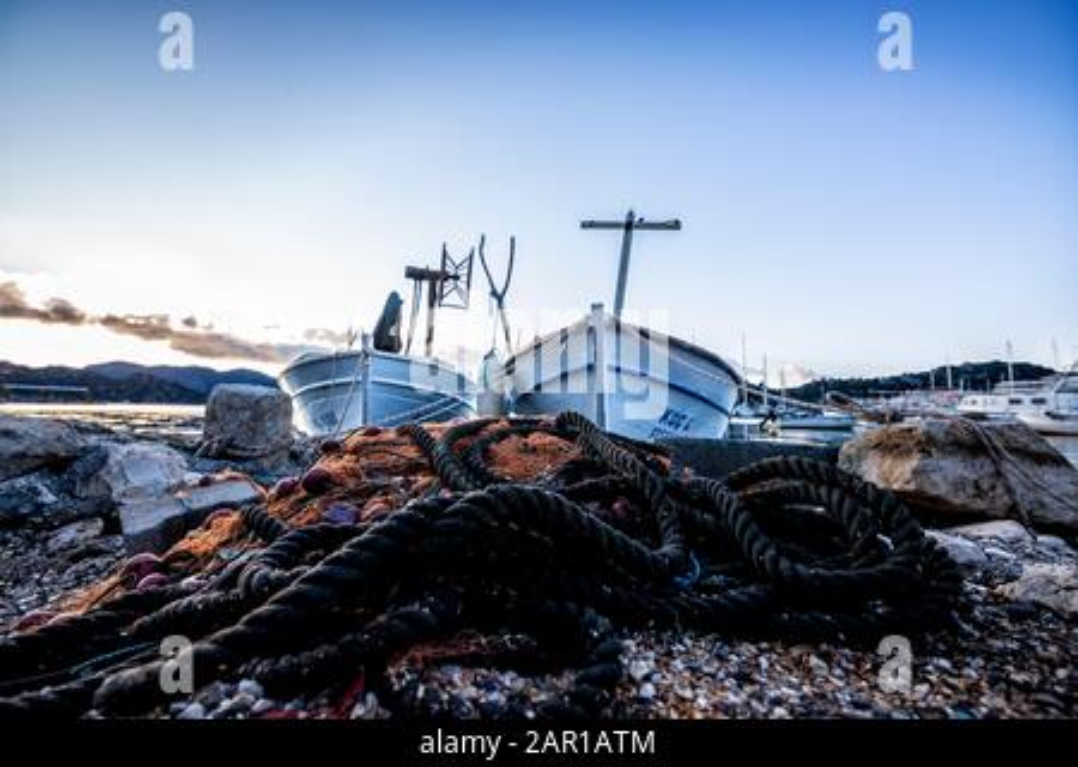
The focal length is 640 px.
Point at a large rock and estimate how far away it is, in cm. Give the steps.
Location: (180, 511)
Edge pixels: (123, 533), (255, 485)
Apparent size = √((255 - 123)² + (533 - 485)²) = 140 px
Real size ≈ 61.9 cm
Depth = focal length × real size / apparent size = 640 × 61.9 / 140 = 283.0 cm
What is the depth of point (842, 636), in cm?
170.1
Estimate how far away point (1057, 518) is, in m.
2.86
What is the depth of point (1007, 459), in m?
2.97
